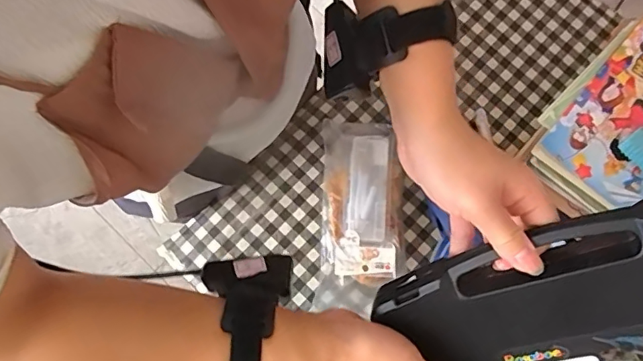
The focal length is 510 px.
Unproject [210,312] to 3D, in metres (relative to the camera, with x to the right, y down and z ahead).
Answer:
(-0.075, 0.090, 0.340)

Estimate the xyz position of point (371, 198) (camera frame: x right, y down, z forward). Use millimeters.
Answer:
(60, 21, 602)

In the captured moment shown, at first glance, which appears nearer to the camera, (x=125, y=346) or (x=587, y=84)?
(x=125, y=346)

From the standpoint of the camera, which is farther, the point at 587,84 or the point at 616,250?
the point at 587,84

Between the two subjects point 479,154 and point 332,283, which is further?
point 332,283

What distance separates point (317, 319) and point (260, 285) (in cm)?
5.3

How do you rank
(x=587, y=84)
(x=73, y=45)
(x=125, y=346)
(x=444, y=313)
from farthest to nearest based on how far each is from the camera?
(x=587, y=84), (x=444, y=313), (x=125, y=346), (x=73, y=45)

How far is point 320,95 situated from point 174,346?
0.433 metres

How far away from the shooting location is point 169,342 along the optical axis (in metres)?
0.317

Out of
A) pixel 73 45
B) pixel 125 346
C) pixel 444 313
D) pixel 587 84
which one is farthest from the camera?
pixel 587 84

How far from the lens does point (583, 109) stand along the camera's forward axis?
1.883ft

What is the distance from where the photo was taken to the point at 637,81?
0.580 metres

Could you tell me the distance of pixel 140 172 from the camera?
296mm

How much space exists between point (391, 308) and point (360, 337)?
35 mm

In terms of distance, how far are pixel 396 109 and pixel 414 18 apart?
57mm

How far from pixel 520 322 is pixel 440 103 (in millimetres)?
160

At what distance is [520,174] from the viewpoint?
0.316m

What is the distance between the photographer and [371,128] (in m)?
0.637

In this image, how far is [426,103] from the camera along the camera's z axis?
12.65 inches

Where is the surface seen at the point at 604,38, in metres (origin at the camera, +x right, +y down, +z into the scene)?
(0.384, -0.192, 0.699)

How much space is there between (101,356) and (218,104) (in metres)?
0.171

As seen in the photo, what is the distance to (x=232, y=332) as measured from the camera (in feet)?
1.101

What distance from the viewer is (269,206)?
2.071 feet
